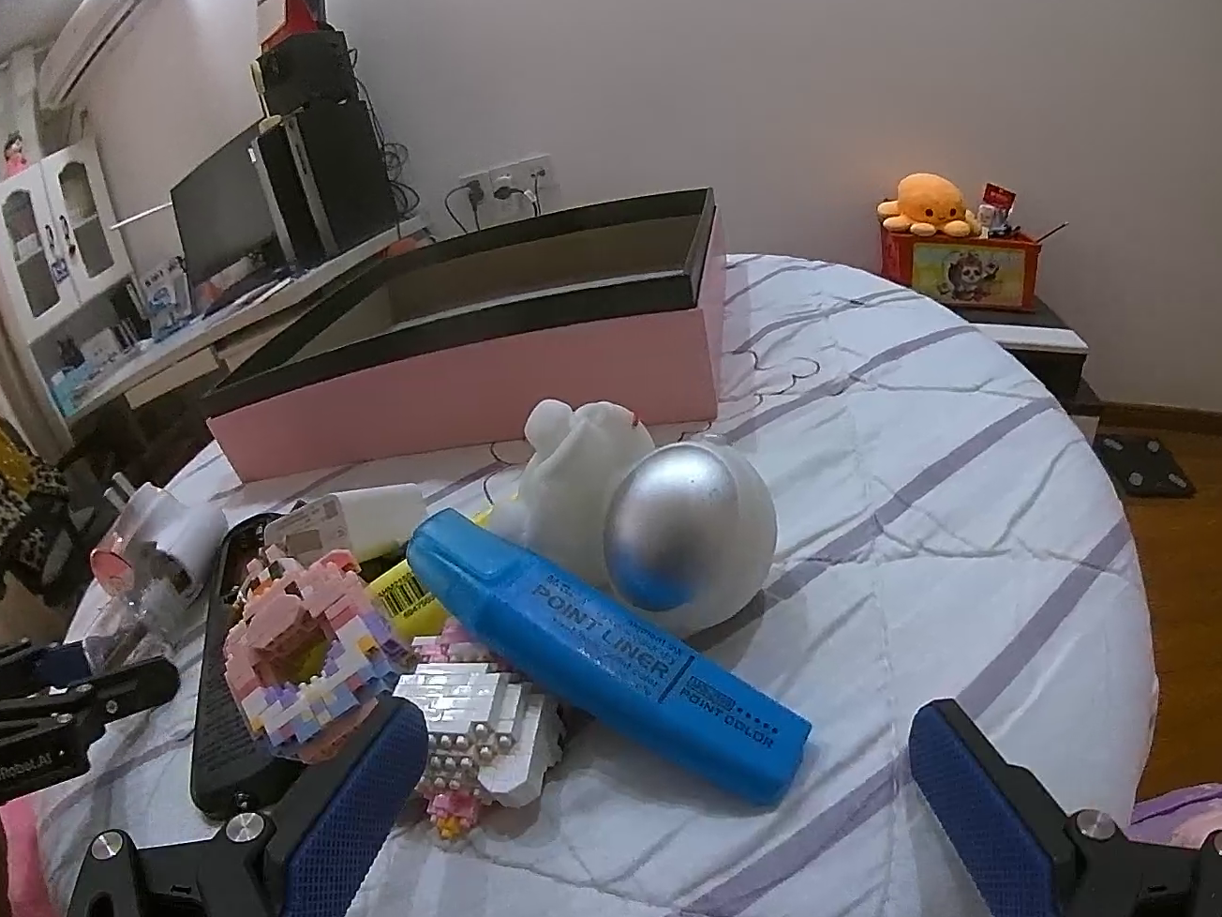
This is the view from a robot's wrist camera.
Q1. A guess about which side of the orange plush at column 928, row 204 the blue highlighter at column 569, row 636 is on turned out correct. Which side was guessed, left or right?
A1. left

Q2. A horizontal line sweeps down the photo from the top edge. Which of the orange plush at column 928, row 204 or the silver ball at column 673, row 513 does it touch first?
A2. the orange plush

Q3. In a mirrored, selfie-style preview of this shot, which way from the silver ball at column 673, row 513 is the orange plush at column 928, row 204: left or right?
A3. left

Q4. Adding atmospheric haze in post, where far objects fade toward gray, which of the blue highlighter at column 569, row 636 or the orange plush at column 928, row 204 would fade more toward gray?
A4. the orange plush

